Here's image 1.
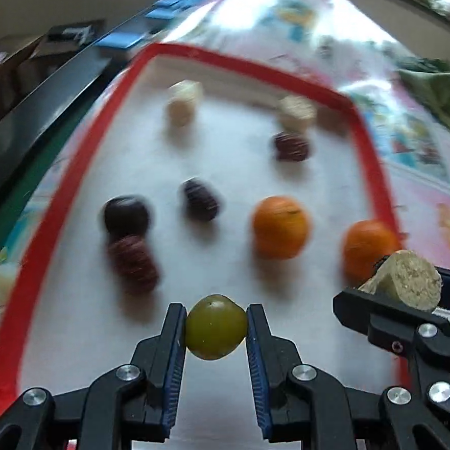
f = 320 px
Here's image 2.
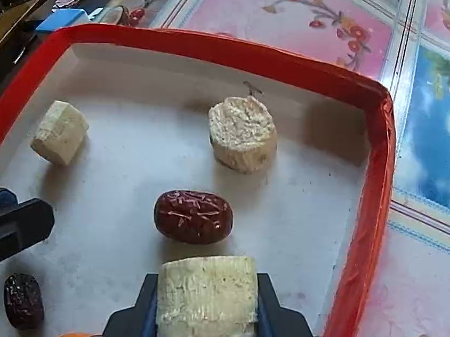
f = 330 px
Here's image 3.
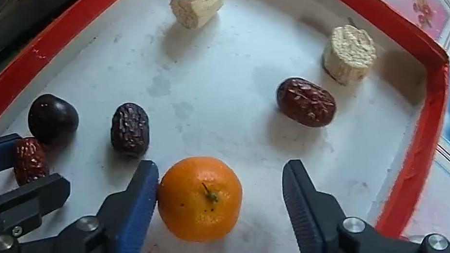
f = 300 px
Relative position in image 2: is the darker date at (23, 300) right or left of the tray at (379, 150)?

left

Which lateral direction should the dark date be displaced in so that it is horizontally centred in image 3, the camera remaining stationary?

left

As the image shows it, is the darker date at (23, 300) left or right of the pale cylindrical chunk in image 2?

left

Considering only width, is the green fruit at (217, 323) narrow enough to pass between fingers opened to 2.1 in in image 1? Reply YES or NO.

YES.

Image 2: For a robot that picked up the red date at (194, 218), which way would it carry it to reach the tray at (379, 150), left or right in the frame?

right

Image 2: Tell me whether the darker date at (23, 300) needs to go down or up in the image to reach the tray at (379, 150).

up

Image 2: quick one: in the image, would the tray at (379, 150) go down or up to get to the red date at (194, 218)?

down

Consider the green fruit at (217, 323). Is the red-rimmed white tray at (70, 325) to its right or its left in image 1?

left

